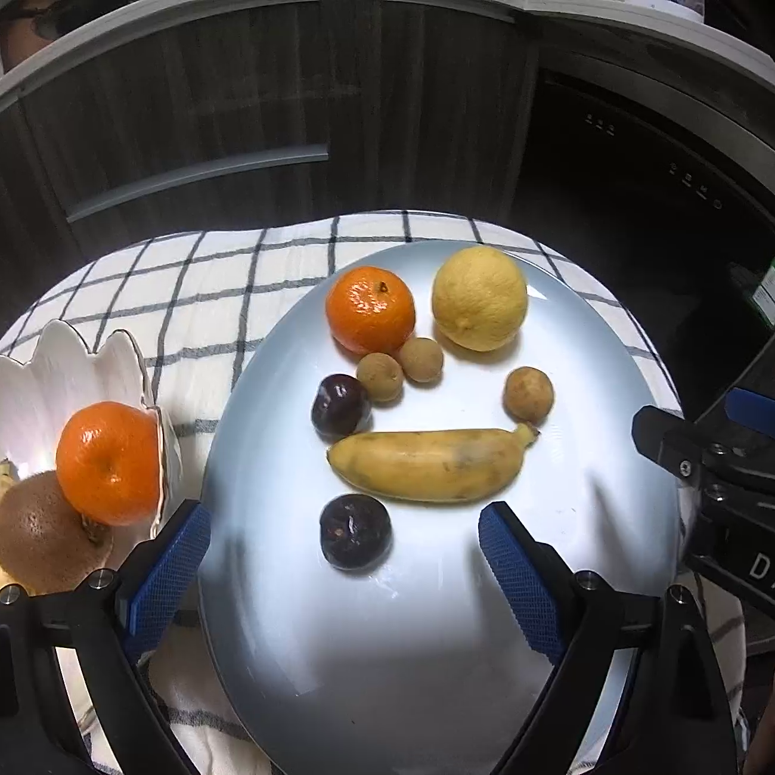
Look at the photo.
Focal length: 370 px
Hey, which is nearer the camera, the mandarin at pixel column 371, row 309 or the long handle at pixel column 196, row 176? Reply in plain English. The mandarin is the nearer one.
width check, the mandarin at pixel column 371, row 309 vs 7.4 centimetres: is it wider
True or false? false
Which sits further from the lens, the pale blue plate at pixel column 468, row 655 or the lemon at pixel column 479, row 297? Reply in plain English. The lemon is the farther one.
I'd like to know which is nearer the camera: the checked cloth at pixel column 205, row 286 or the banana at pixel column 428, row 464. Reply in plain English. the banana
